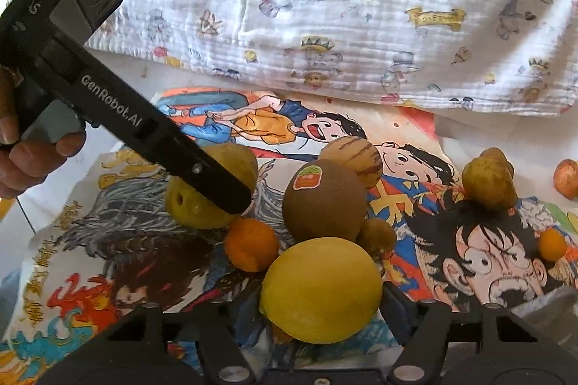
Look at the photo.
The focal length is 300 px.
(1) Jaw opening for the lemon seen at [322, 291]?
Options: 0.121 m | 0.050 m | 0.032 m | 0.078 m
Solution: 0.050 m
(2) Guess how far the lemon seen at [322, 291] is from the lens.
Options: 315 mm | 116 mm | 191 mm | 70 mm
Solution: 116 mm
